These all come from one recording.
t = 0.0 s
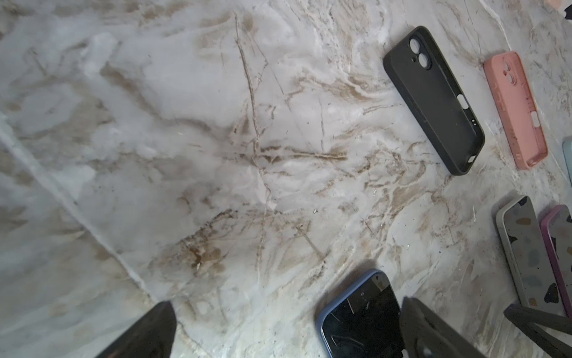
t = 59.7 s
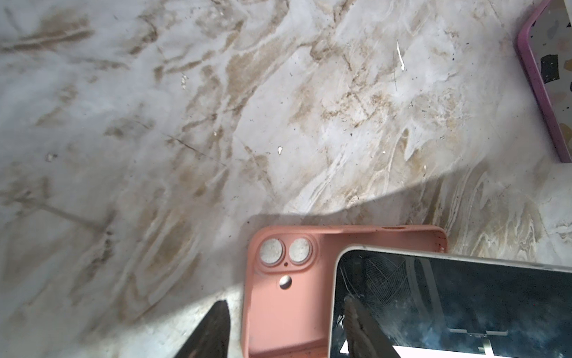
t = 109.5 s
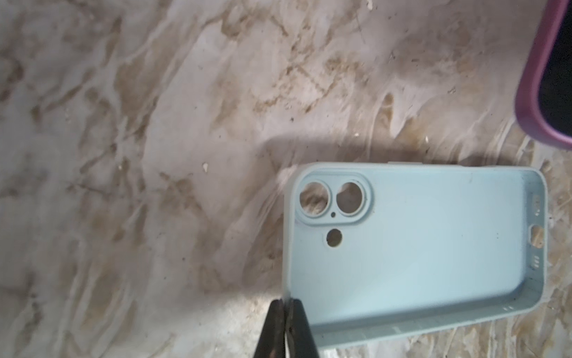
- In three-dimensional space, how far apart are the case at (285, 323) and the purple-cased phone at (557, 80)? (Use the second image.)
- 12.3 inches.
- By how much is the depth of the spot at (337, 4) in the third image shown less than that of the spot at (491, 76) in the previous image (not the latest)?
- 3.4 inches.
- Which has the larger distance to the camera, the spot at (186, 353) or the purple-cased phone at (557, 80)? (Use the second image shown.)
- The purple-cased phone at (557, 80).
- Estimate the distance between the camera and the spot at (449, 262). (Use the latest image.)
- 4.9 inches.
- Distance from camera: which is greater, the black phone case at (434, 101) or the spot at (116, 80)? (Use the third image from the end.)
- The black phone case at (434, 101).
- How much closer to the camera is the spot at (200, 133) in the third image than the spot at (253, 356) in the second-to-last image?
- 1.0 inches.
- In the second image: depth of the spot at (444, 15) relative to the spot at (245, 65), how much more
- 2.0 inches.
